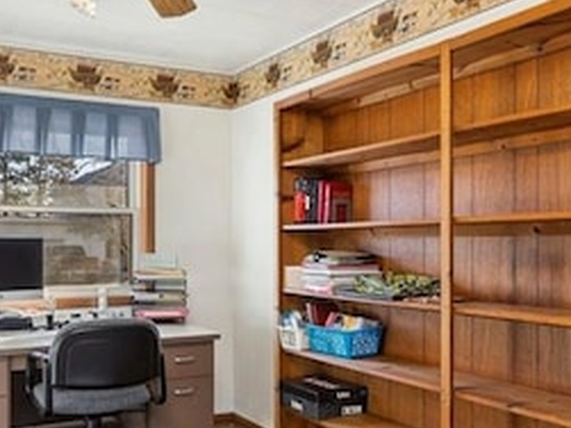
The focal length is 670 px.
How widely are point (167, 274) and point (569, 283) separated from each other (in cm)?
244

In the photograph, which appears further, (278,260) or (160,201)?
(160,201)

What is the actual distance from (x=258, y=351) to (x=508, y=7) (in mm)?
2649

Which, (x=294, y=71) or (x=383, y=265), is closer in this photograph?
(x=383, y=265)

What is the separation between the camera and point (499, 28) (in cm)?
248

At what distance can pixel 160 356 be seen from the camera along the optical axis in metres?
3.30

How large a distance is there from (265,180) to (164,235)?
800mm

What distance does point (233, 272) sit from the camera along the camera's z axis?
190 inches

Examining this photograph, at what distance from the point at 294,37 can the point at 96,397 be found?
95.5 inches

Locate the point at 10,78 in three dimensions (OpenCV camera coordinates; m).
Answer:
(-1.74, -0.84, 4.13)

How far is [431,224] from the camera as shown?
299cm

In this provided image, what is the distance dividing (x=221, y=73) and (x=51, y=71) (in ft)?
4.02

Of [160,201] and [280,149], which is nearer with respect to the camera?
[280,149]

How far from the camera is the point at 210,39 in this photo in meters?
4.16

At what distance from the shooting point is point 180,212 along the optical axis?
4.68 metres

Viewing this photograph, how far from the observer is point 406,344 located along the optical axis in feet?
11.0

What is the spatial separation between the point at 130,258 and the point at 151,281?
1.27 feet

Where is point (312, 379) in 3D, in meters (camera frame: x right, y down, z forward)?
(0.14, 0.92, 3.65)

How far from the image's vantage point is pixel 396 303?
2993 millimetres

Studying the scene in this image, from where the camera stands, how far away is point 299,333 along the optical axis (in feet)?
11.6

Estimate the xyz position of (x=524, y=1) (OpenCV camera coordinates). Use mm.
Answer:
(952, -850, 2844)
